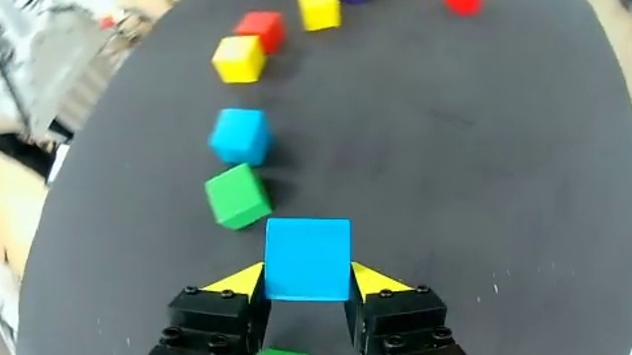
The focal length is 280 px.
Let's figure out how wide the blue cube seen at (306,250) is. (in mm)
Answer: 29 millimetres
